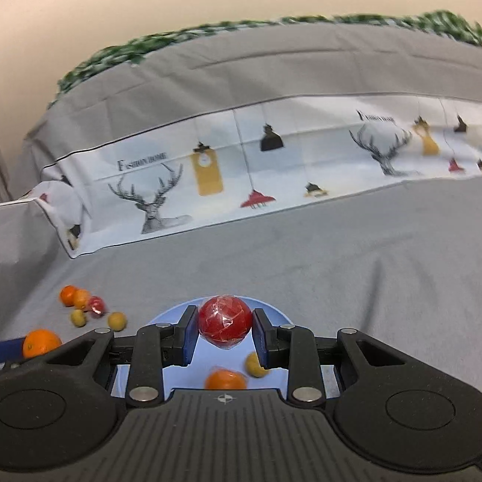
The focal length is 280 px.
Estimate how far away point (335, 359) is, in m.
0.086
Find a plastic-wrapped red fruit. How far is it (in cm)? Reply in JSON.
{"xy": [225, 320], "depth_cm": 13.4}
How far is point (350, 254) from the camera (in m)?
0.403
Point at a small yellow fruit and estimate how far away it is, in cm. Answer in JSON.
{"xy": [250, 369], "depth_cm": 26.8}
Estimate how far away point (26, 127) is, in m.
0.774
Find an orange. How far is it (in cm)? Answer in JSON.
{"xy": [40, 342], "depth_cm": 17.8}
